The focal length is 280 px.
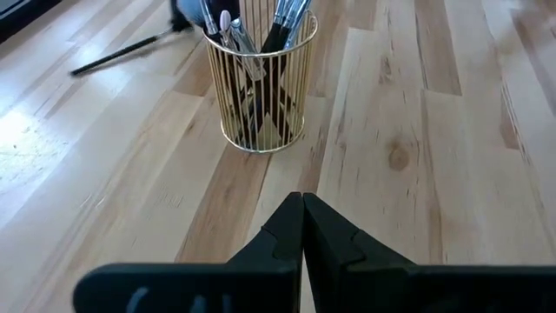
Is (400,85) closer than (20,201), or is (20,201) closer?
(20,201)

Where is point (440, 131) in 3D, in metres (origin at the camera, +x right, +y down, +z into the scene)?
(0.153, -0.026, 0.267)

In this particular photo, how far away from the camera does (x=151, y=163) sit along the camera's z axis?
24.0cm

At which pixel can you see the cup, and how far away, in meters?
[260,83], 0.195 meters

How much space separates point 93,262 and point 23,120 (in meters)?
0.17

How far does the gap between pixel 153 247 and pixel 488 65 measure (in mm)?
397

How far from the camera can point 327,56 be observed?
1.084 feet

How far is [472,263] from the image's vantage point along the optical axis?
197 millimetres

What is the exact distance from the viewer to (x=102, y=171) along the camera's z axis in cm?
23.5

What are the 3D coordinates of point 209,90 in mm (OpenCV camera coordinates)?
(-73, -71, 293)

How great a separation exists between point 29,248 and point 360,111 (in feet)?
0.96

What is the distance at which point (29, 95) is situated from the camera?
28.4cm

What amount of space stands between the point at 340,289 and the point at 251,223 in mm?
154

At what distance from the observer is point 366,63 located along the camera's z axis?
1.060 feet

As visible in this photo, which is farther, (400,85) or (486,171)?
(400,85)

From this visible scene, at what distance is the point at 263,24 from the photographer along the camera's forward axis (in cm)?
23.4

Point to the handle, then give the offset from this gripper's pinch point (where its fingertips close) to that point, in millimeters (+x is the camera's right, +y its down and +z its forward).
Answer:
[122, 53], offset (-192, -141, 212)

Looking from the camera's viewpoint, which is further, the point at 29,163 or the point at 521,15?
the point at 521,15

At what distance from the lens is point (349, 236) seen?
7.1 centimetres
